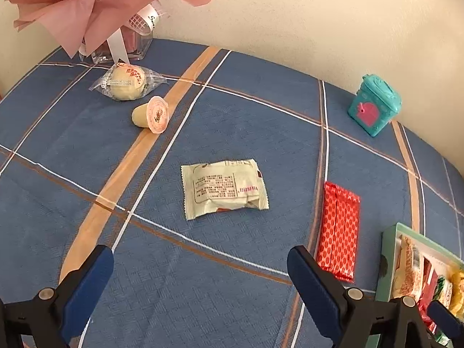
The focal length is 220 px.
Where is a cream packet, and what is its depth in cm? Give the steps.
Location: (222, 186)
Edges: (184, 193), (263, 182)
Size in pixels = √((263 − 184)² + (193 − 182)²) = 80 px
Real size ≈ 8.6 cm
Depth = focal length × real size / size in pixels = 220 × 8.6 / 80 = 23.6 cm
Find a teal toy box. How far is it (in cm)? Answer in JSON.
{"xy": [376, 103], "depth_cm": 26.0}
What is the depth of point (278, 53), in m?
0.392
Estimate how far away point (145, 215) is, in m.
0.222
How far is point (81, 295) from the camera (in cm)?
6.9
